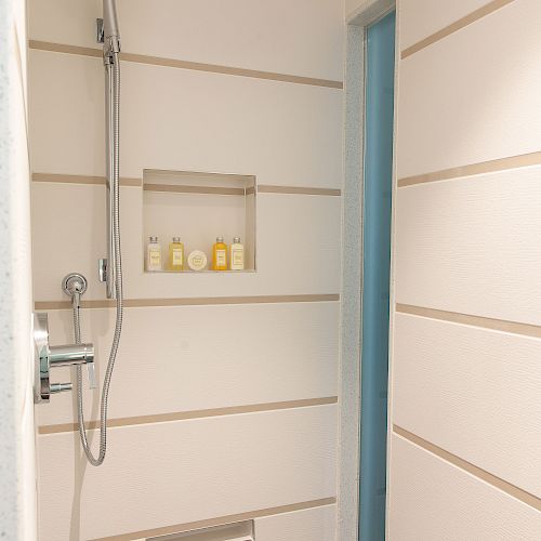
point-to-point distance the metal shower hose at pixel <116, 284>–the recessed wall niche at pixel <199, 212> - 0.33 m
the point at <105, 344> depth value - 2.11 m
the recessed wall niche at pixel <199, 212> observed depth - 2.24 m
